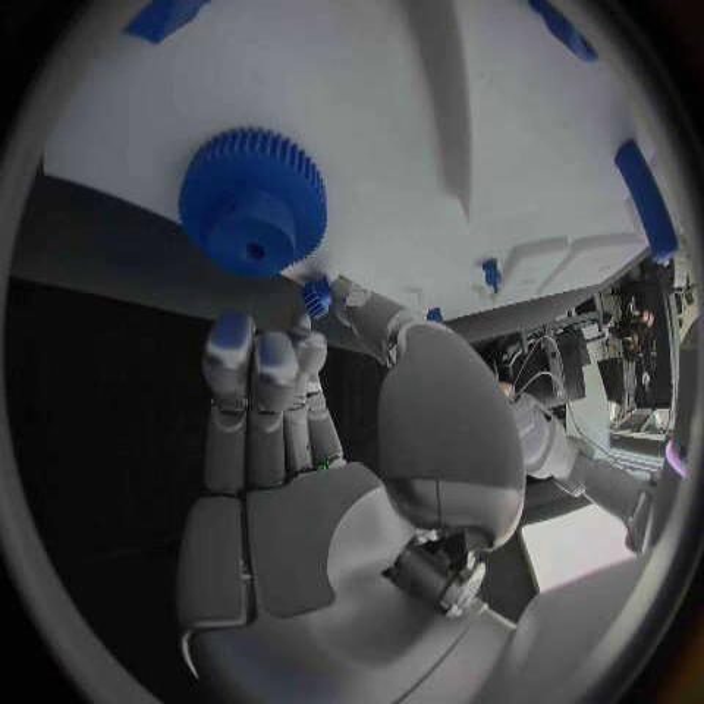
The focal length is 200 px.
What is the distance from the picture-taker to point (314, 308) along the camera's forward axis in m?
0.13

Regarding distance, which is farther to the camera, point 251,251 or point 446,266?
point 446,266

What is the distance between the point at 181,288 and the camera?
0.400 ft

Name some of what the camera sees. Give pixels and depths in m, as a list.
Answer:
- large blue gear (251,198): 0.053 m

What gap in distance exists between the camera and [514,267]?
120mm

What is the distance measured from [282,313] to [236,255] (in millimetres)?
140

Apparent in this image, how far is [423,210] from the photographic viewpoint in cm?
8.6

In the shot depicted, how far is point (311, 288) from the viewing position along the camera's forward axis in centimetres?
12.9

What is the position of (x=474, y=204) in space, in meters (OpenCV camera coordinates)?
(0.053, -0.049, 0.064)

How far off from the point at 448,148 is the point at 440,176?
0.01m

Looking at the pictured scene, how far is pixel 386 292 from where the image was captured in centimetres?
17.3

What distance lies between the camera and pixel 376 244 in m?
0.11

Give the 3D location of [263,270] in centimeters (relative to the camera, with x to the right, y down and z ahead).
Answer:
(-3.7, -2.9, 8.2)

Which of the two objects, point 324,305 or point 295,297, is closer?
point 324,305

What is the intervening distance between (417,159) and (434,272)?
0.10m

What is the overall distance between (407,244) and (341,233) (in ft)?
0.14

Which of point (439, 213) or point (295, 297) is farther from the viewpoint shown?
point (295, 297)

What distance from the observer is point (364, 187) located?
7.2 cm
